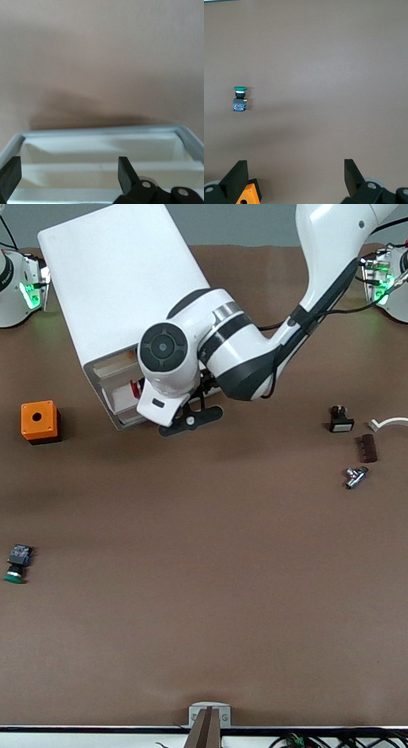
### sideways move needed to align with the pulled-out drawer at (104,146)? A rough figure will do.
Right 5 centimetres

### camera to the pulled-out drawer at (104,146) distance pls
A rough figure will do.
27 centimetres

